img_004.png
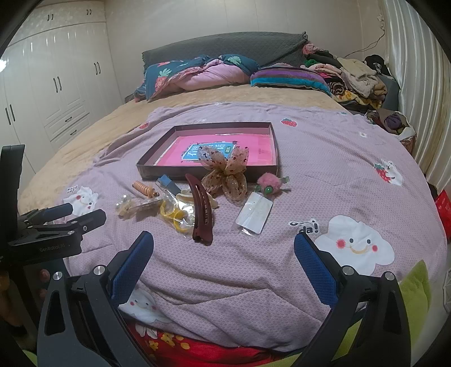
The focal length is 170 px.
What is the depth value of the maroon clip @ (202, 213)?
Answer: Maybe 0.249 metres.
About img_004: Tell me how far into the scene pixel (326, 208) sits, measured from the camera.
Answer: Approximately 0.255 metres.
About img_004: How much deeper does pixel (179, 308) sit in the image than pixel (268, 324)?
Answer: Approximately 0.033 metres.
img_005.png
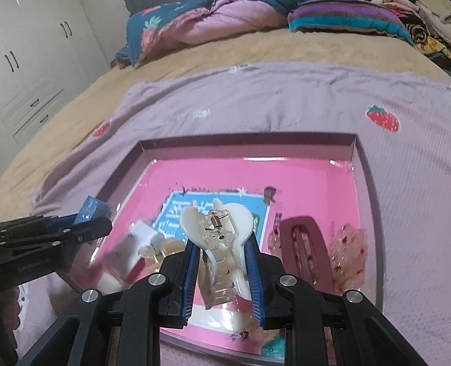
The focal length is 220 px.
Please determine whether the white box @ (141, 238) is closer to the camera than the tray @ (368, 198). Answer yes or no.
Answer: No
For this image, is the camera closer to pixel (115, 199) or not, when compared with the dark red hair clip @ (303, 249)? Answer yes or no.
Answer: No
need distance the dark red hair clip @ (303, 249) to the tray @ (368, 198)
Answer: roughly 0.084 metres
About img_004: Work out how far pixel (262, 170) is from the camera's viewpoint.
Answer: I'd estimate 0.307 metres.
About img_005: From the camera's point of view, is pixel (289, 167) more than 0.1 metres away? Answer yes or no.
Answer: Yes
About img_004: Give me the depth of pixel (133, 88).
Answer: It's roughly 2.243 metres from the lens.
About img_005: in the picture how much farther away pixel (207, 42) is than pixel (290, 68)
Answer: 0.565 metres farther.
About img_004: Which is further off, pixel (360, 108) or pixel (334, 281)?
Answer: Pixel (360, 108) is the more distant one.
